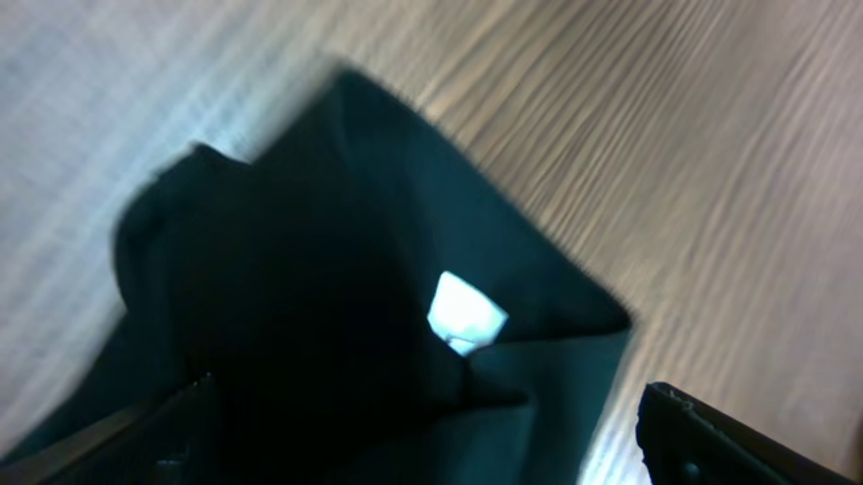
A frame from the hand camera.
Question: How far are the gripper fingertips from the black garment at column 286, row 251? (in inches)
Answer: 4.1 inches

